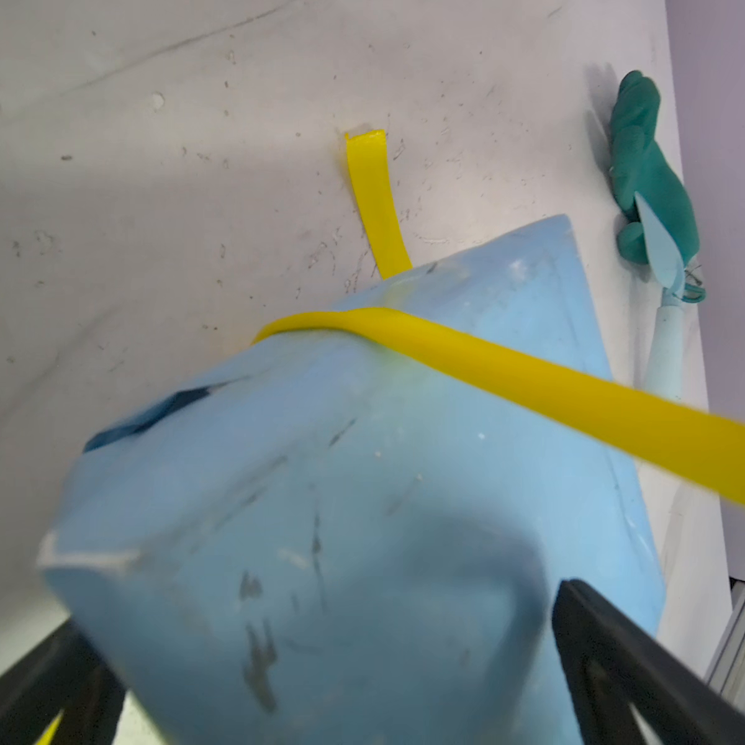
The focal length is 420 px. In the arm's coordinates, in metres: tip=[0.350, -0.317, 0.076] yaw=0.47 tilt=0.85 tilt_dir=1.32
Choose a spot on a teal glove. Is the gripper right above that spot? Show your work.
Teal glove: pixel (638, 153)
Where the gripper would land: (252, 547)
Error right in the picture ~ 0.275 m
Error up in the picture ~ 0.221 m
Picture right, in the arm's axes = (cos(yaw), sin(yaw)) = (cos(0.47), sin(0.47)) = (0.892, 0.453)
Picture up, in the arm's axes = (-sin(yaw), cos(yaw)) = (-0.453, 0.892)
Move = error right * picture right + error up * picture up = 0.275 * (0.892, 0.453) + 0.221 * (-0.453, 0.892) = (0.145, 0.322) m
New position = tip + move = (0.350, -0.317) + (0.145, 0.322) = (0.495, 0.005) m
Distance to move = sqrt(0.145**2 + 0.322**2) = 0.353 m
Lined up (within 0.02 m)? 0.353 >= 0.02, so no
